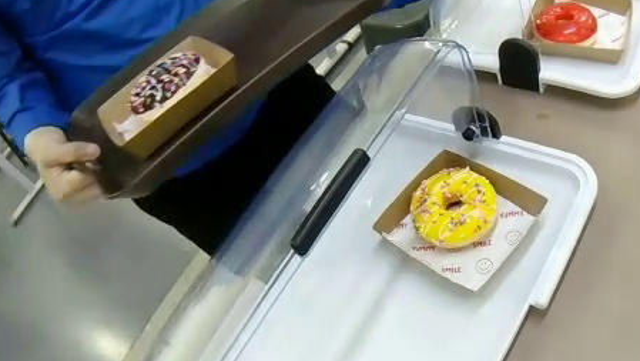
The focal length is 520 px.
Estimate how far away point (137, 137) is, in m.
0.427
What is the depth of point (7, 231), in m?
2.533
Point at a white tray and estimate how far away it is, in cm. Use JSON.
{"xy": [364, 358], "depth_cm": 51.1}
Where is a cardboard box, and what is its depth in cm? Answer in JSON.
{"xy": [617, 4], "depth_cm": 64.5}
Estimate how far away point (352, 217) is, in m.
0.603
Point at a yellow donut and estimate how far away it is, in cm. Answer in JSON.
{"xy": [453, 204], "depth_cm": 55.6}
